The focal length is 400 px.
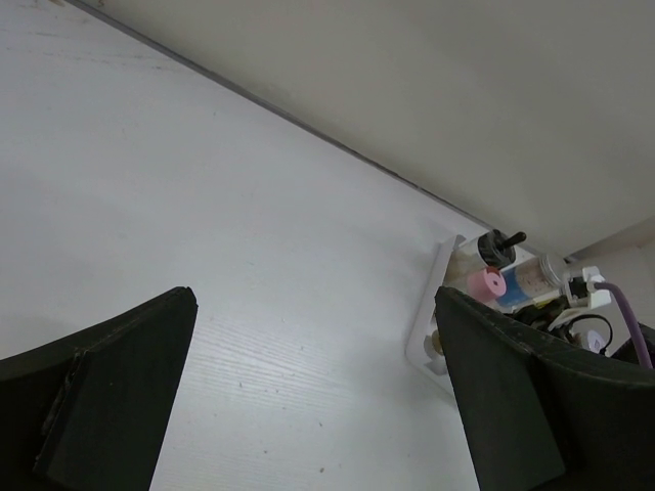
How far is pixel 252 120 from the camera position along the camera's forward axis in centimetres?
60.5

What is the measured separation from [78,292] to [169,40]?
0.393 metres

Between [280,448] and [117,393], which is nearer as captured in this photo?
[117,393]

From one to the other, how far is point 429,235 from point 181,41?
0.503 metres

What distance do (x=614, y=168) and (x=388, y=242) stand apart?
1.452 feet

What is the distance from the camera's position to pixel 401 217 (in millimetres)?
700

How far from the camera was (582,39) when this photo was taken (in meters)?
0.525

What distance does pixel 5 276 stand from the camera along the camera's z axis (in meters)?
0.360

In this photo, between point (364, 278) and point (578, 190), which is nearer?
point (364, 278)

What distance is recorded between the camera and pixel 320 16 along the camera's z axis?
52.9 cm

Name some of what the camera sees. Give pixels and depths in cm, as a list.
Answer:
- tray (428,332): 60.8 cm

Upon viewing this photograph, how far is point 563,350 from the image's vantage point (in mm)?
87

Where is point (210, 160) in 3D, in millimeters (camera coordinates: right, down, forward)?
(-160, -122, 533)

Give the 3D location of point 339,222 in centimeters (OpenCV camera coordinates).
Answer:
(1.4, -4.4, 61.4)

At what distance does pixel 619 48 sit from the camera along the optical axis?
0.532 meters

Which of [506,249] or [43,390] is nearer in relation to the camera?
[43,390]

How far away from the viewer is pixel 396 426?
0.516 m

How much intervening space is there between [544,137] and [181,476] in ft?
2.316
